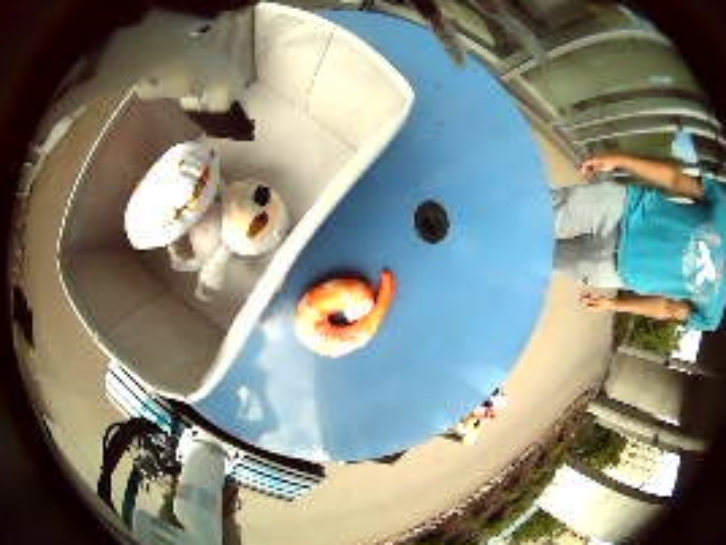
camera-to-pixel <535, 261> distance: 454 mm.
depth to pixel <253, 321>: 126 mm.
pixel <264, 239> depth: 212 mm.
